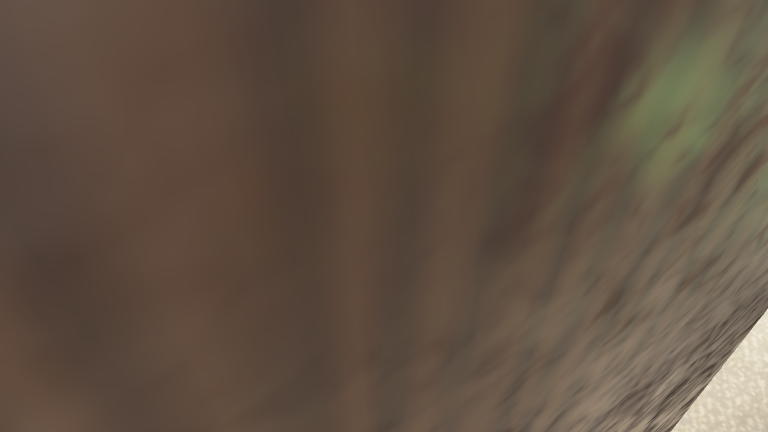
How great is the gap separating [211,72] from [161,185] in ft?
0.062

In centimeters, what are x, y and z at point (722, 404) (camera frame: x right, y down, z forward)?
(52.3, 29.1, 107.6)

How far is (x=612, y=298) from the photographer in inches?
11.52

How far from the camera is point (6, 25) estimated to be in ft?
0.238

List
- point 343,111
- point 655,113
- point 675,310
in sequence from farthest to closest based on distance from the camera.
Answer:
1. point 675,310
2. point 655,113
3. point 343,111

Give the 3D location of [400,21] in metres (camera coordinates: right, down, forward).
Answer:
(0.003, -0.030, 0.108)

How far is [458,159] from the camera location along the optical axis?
0.145 meters

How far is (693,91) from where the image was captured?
199mm

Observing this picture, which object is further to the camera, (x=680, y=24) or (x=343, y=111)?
(x=680, y=24)

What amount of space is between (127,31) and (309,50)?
0.027 metres

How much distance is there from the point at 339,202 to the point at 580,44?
61 mm

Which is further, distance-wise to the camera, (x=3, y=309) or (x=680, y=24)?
(x=680, y=24)

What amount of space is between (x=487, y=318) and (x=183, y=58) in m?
0.150

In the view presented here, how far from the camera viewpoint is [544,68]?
0.466 feet

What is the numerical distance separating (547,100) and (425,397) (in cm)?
11.8

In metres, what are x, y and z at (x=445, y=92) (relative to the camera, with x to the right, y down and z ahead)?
(0.011, -0.022, 0.127)

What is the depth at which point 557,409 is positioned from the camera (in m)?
0.373

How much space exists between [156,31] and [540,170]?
0.111 m

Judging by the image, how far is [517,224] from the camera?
0.604 ft

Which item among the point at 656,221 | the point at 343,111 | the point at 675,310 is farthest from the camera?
the point at 675,310

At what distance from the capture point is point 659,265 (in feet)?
1.000

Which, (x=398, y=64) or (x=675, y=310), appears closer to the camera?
(x=398, y=64)

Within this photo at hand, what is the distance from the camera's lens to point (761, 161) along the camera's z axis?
11.63 inches
